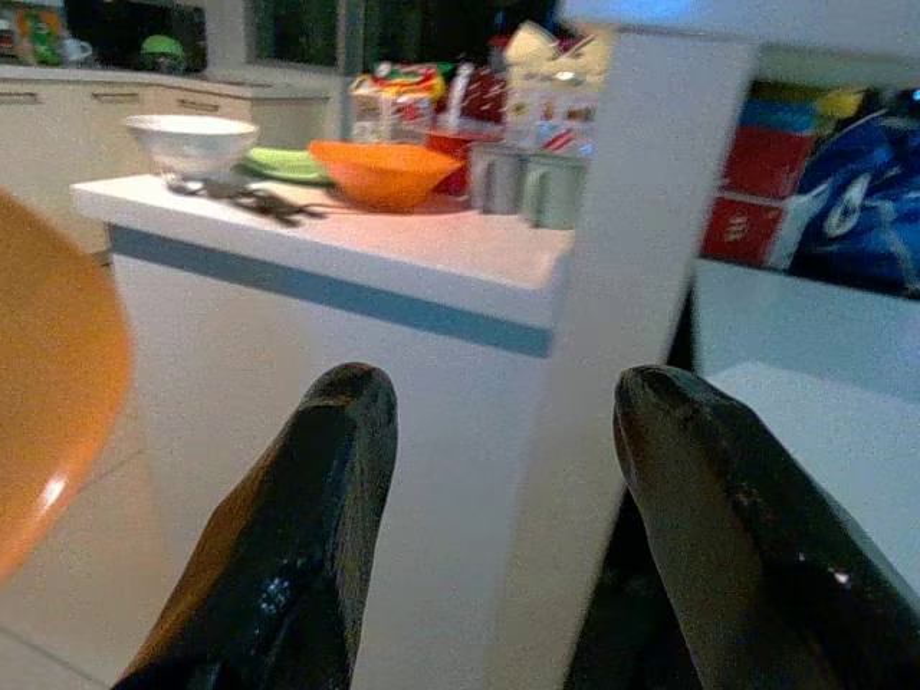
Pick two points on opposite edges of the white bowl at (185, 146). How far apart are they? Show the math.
Real span ~ 12.6 cm
Edge pixels: (143, 146), (250, 146)
Span in the image = 250 - 143 = 107 px
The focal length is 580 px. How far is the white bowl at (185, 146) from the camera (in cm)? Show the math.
Distance from the camera = focal length * real span / span in the image = 580 * 12.6 / 107 = 68.3 cm
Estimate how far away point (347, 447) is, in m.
0.071
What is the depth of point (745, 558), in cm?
6.2
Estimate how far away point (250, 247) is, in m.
0.583
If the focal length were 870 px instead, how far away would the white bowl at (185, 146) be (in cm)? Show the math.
Distance from the camera = focal length * real span / span in the image = 870 * 12.6 / 107 = 102.4 cm
